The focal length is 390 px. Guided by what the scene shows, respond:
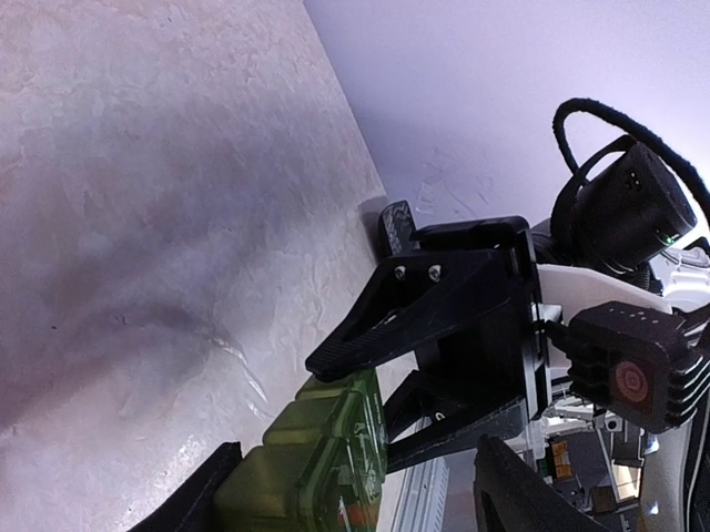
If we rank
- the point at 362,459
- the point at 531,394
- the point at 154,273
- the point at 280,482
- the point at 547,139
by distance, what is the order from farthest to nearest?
the point at 547,139 → the point at 154,273 → the point at 531,394 → the point at 362,459 → the point at 280,482

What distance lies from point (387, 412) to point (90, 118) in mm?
211

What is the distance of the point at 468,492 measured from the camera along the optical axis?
0.59 meters

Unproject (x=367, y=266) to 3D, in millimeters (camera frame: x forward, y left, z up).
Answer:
(472, -14, 0)

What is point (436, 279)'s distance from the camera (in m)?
0.15

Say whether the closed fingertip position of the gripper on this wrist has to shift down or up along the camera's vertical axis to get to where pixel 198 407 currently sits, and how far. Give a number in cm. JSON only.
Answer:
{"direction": "down", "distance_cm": 2.3}

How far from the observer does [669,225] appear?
0.494ft

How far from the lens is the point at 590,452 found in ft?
11.06

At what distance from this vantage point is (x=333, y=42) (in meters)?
0.66

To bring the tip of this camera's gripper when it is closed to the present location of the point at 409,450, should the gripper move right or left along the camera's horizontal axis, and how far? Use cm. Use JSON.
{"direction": "right", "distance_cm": 1.9}

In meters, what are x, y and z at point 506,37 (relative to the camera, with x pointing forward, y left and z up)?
(0.581, -0.268, 0.409)

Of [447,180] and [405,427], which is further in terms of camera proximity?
[447,180]

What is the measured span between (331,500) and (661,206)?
190 millimetres

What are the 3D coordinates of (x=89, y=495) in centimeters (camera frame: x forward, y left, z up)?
(11.2, 10.6, -9.1)

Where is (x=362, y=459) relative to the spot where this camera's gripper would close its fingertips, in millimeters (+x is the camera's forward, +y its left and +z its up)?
(7, 0, -4)

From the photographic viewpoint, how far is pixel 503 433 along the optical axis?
0.498 ft

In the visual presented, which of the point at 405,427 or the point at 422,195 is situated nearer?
the point at 405,427

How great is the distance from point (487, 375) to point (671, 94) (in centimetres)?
73.7

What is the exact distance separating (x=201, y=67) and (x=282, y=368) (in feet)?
0.79

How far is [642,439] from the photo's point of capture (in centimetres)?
63.8

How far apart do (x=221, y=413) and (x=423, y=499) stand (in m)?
0.33

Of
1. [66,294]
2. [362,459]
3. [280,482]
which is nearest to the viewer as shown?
[280,482]

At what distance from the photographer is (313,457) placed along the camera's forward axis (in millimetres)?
81

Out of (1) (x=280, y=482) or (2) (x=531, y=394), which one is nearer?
(1) (x=280, y=482)

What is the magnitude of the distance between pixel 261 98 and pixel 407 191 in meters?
0.43

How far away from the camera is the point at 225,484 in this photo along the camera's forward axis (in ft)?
0.24

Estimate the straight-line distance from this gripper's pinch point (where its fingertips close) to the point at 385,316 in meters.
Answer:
0.07
